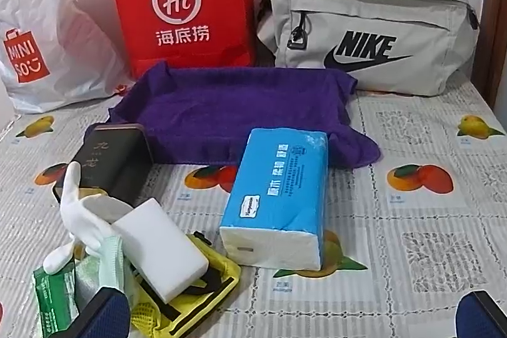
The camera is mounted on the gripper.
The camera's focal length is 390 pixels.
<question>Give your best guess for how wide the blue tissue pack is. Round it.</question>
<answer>9 centimetres.</answer>
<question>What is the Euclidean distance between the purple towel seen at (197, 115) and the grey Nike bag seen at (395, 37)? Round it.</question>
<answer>34 centimetres.</answer>
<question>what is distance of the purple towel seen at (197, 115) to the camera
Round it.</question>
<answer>57 centimetres.</answer>
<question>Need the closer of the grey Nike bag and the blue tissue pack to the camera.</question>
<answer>The blue tissue pack.</answer>
